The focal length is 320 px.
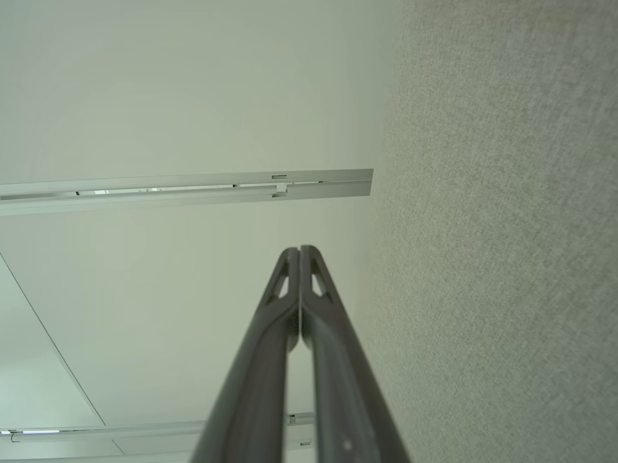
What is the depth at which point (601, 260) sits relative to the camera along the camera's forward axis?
130mm

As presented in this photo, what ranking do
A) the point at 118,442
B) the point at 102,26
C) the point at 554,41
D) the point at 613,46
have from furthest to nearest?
the point at 118,442 → the point at 102,26 → the point at 554,41 → the point at 613,46

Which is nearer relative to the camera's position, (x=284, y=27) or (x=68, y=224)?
(x=284, y=27)

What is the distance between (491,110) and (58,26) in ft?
2.599

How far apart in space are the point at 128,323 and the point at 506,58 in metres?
1.133

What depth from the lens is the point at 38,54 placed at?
0.597m

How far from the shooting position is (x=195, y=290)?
94.7cm

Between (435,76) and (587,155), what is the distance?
0.476 ft

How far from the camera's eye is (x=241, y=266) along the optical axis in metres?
0.921

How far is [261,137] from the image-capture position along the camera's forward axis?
73.4 centimetres

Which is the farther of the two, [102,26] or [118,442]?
[118,442]

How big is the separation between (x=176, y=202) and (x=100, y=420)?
1141mm

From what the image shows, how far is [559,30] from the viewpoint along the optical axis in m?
0.140

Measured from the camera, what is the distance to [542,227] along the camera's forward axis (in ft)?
0.515

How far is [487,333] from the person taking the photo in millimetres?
199

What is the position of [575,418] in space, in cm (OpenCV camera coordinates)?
(12.0, 8.4, 14.4)

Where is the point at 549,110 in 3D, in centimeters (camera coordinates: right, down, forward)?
(10.9, -5.5, 14.8)

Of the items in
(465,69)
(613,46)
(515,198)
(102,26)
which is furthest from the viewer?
(102,26)

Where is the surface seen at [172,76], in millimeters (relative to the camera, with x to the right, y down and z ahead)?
(-287, -326, 647)

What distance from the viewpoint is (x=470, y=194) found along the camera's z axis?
209mm

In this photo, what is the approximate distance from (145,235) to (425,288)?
30.63 inches

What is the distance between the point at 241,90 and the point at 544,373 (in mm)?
687

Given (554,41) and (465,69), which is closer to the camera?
(554,41)
